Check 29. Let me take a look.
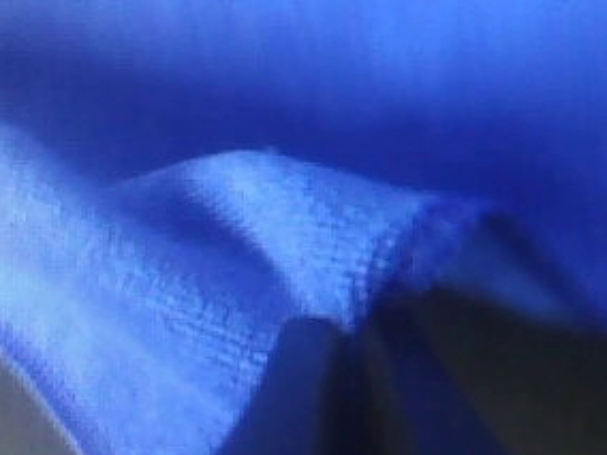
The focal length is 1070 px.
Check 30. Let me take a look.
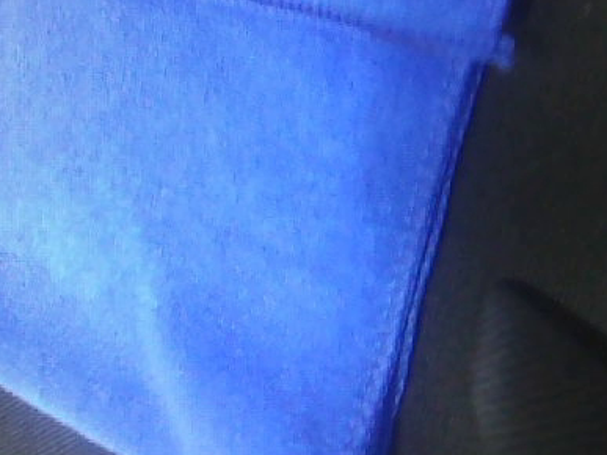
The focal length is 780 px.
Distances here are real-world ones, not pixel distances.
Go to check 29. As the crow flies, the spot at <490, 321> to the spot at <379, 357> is 87 mm.
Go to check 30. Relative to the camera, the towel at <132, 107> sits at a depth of 210 mm.
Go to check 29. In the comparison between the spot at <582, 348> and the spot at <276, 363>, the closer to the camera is the spot at <276, 363>.
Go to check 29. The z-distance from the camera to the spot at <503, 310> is 185 mm.
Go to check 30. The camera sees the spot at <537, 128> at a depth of 170 mm.
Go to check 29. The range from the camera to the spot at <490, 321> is 187 mm.
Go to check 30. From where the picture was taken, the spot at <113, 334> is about 233 mm away.
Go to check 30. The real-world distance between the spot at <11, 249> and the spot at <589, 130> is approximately 170 mm.
